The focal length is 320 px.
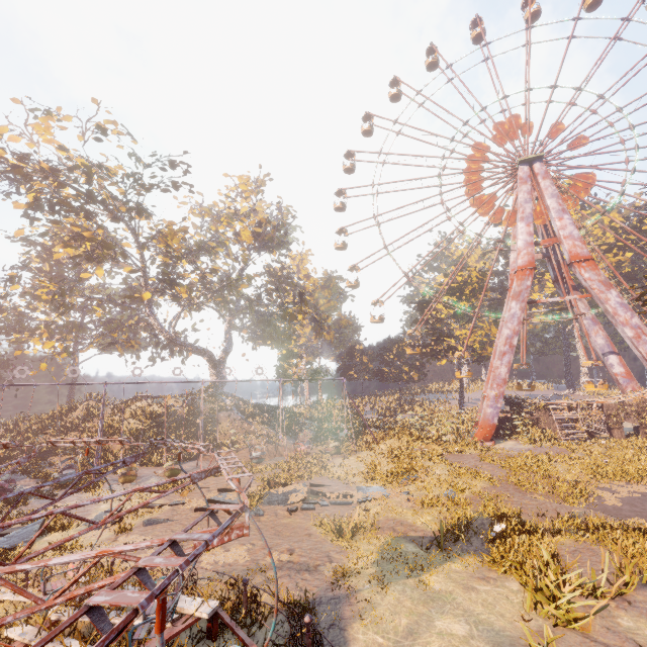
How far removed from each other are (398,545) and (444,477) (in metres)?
7.74

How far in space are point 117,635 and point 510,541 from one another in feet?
39.0

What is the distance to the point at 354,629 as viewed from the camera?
6871 mm

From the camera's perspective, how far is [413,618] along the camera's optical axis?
7.08 m

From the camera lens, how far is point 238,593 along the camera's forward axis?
316 inches

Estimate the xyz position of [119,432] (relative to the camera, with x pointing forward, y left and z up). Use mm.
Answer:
(26547, 16716, -8918)

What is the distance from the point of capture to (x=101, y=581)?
8.69 ft

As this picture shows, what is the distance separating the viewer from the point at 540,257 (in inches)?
1359

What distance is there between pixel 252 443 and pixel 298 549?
1993 centimetres

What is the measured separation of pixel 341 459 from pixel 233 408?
1477cm

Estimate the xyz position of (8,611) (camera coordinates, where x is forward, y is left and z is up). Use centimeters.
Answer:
(765, 745, -680)

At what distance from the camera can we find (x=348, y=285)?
1571 inches

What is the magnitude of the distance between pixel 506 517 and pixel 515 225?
109 ft

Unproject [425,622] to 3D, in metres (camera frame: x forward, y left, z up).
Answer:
(6.96, -2.19, -6.43)

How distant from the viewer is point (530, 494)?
51.3 feet

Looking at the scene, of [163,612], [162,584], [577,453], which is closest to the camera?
[162,584]

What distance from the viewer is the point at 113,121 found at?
23234 millimetres

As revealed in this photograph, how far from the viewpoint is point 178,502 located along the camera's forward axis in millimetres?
15688

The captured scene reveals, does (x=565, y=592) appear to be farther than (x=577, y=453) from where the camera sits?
No

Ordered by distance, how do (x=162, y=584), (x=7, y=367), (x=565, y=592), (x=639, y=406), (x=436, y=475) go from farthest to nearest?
(x=7, y=367) → (x=639, y=406) → (x=436, y=475) → (x=565, y=592) → (x=162, y=584)

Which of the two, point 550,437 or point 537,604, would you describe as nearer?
point 537,604

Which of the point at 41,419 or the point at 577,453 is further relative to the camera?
the point at 41,419

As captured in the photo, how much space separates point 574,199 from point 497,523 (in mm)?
35209
